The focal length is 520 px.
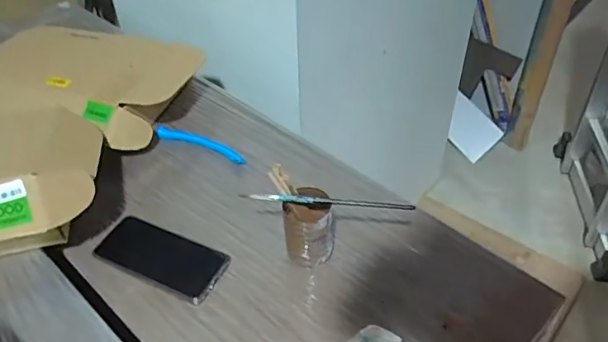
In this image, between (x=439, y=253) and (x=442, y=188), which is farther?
(x=442, y=188)

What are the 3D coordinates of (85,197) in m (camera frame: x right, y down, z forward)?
(-0.260, 0.031, 0.624)

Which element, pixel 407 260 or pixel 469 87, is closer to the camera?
pixel 407 260

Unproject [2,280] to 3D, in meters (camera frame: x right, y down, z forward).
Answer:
(-0.370, 0.134, 0.643)

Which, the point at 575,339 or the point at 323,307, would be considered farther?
the point at 575,339

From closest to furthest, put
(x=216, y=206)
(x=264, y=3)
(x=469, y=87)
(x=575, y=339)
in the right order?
(x=216, y=206)
(x=264, y=3)
(x=575, y=339)
(x=469, y=87)

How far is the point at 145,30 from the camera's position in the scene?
1.307m

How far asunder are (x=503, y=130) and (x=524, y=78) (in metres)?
0.207

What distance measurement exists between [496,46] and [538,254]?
2.378ft

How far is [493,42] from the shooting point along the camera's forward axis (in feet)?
5.889

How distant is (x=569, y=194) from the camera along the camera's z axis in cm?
181.9

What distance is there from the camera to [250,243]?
2.319 feet

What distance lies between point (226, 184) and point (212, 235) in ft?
0.325

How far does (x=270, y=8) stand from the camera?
3.919 ft

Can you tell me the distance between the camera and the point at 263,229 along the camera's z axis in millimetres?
722

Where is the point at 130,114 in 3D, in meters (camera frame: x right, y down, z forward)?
(-0.268, -0.088, 0.813)

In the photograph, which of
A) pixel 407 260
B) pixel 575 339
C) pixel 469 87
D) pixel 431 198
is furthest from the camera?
pixel 469 87

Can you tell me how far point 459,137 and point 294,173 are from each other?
1.283 metres

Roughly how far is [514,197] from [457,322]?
1.303 m

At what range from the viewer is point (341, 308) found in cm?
62.8

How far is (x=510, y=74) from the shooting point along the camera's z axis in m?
1.960

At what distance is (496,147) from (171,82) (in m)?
1.400

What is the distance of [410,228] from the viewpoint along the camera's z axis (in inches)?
28.37
